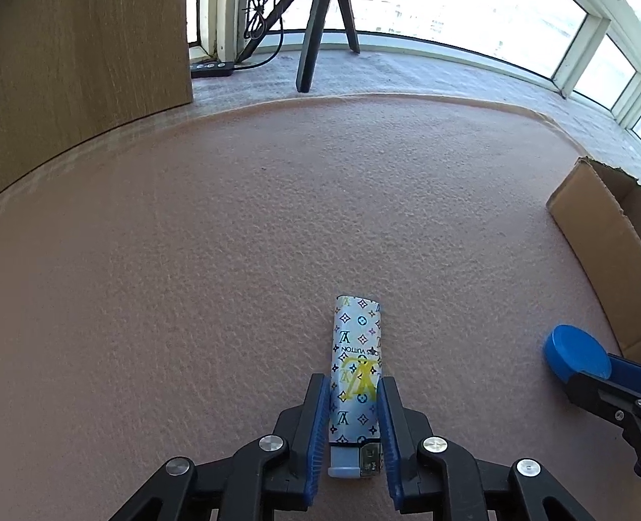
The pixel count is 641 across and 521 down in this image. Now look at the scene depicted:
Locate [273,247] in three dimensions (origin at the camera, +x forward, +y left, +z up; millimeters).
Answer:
(170, 26, 7)

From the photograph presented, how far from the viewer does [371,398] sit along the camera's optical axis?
0.360 feet

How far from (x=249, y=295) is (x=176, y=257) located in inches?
1.99

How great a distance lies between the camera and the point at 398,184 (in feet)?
0.698

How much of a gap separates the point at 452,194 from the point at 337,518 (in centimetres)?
21.8

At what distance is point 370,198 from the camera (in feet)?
0.657

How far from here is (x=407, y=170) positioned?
224 millimetres

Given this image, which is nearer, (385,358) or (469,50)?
(385,358)

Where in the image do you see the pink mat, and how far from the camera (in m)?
(199,260), 0.162 m

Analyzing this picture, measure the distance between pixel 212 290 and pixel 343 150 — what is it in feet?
0.476

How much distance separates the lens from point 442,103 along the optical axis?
1.040 ft

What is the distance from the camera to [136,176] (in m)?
0.199

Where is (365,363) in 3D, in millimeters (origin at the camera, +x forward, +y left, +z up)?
(120, -18, -42)

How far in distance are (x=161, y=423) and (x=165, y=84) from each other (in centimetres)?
29.0

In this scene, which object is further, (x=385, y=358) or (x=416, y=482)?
(x=385, y=358)

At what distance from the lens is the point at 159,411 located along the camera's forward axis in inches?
4.50

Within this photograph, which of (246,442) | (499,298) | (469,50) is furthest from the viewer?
(469,50)

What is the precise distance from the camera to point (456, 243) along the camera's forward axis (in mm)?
187
